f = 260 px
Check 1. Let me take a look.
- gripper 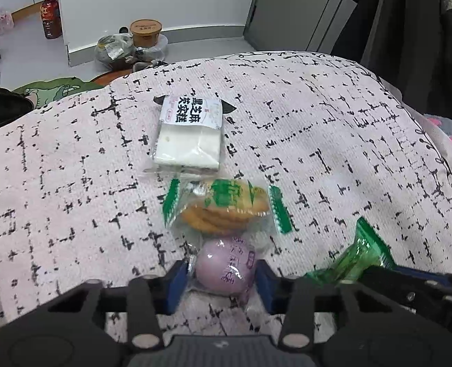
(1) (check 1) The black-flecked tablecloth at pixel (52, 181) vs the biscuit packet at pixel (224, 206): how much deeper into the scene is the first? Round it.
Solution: 1 in
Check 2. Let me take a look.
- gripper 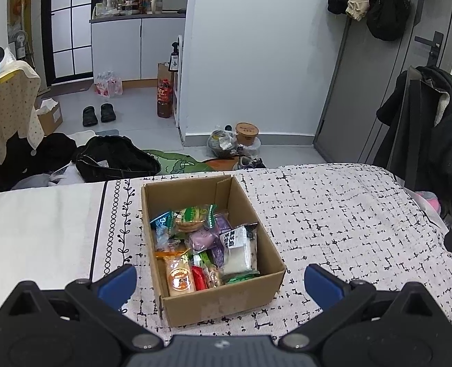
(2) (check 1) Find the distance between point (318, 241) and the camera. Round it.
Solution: 7 in
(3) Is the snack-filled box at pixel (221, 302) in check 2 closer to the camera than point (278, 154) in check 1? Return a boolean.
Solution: false
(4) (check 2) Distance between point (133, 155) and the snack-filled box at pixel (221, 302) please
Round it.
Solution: 40 in
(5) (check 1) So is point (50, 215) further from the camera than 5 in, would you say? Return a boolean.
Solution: true
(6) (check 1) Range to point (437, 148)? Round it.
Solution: 10 in
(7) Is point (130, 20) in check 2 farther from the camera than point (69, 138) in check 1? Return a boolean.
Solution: true
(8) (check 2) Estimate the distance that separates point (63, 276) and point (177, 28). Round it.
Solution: 95 in
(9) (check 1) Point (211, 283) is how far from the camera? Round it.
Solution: 6 in
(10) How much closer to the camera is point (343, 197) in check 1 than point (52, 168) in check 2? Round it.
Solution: 35 in
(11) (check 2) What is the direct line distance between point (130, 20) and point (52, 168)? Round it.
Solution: 66 in
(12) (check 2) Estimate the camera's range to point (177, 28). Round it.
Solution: 83 in
